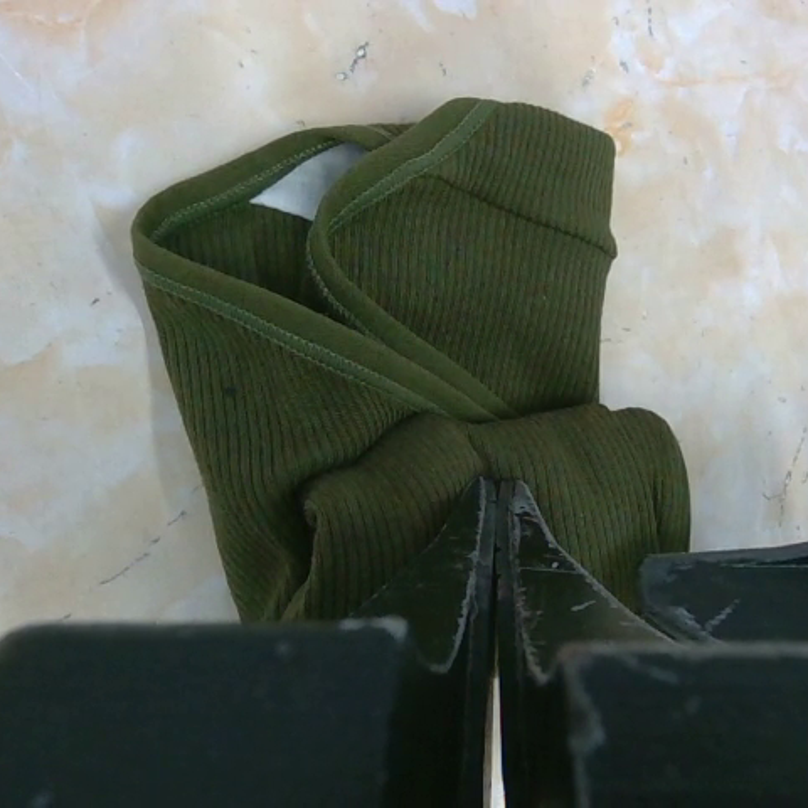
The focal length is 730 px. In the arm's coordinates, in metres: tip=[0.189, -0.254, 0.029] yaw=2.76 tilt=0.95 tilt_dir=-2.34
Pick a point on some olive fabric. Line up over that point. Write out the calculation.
Olive fabric: at (381, 329)
Spot straight below the gripper: (444, 484)
Gap right in the picture ≈ -0.018 m
Gap up in the picture ≈ 0.035 m
Picture right, in the arm's axes = (cos(yaw), sin(yaw)) = (cos(2.76), sin(2.76)) = (-0.928, 0.372)
Picture up, in the arm's axes = (-sin(yaw), cos(yaw)) = (-0.372, -0.928)
Move = gap right × picture right + gap up × picture up = -0.018 × (-0.928, 0.372) + 0.035 × (-0.372, -0.928) = (0.004, -0.039) m
Target = tip + move = (0.189, -0.254) + (0.004, -0.039) = (0.193, -0.293) m
Length of the move = √(0.004² + (-0.039)²) = 0.039 m
Already lined up (within 0.02 m)? 0.039 ≥ 0.02, so no
